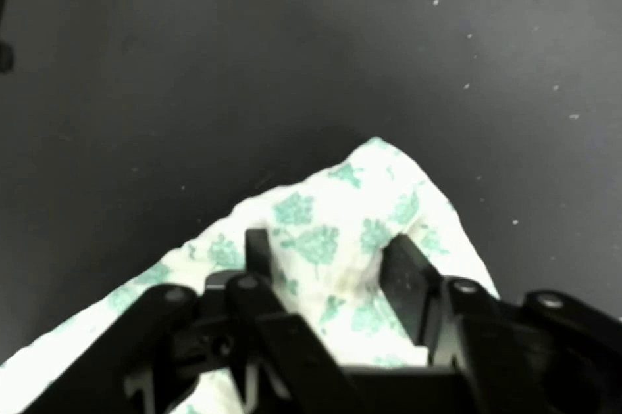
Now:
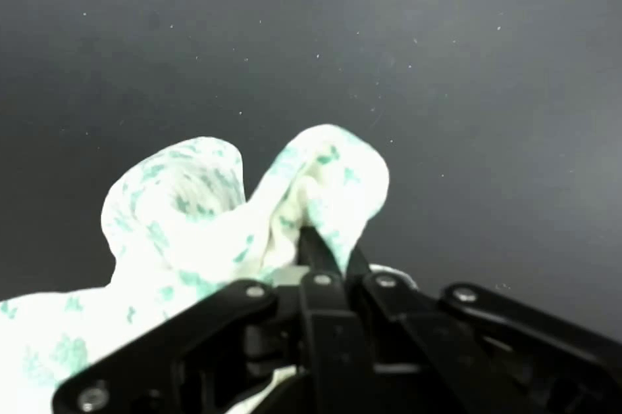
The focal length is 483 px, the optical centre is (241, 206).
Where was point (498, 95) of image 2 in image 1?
out of view
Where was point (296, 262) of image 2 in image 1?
moved
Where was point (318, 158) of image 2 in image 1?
moved
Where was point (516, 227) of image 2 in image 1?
out of view
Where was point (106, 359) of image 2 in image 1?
on the gripper
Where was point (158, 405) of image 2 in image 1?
on the gripper
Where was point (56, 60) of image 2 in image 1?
[154, 17]
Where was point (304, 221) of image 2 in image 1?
moved
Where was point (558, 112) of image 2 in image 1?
out of view
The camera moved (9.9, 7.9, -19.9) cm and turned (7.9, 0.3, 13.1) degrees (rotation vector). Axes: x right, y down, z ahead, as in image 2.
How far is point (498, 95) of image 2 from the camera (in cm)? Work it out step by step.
In image 1: out of view, so can't triangulate
Estimated depth ~ 37.0 cm
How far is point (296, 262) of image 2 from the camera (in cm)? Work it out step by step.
In image 1: it moved, so can't triangulate
Estimated depth ~ 17.1 cm
